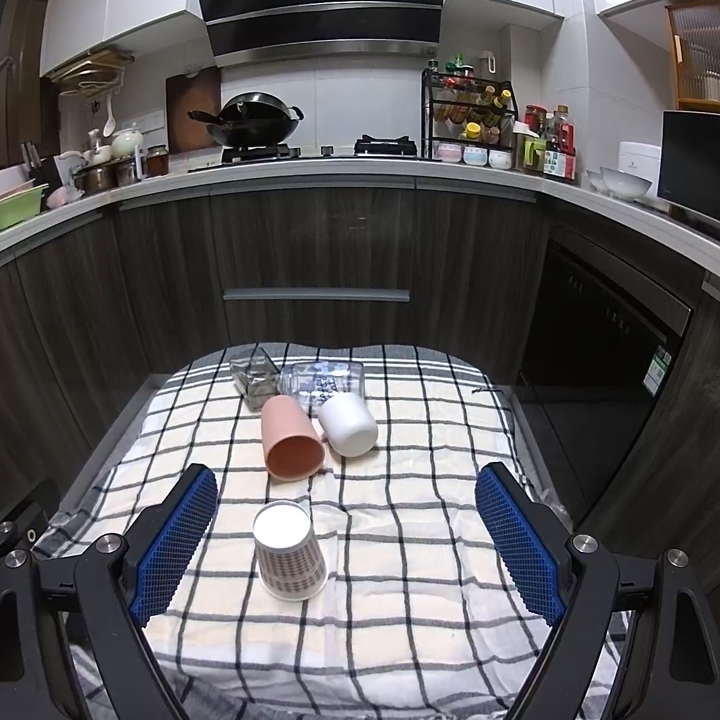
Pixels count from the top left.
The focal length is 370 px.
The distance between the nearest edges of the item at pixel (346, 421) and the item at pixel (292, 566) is 14.8 centimeters.
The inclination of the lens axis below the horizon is 32°.
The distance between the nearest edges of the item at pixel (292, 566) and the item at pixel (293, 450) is 10.6 centimeters.
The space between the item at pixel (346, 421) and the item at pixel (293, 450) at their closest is 1.6 centimeters.
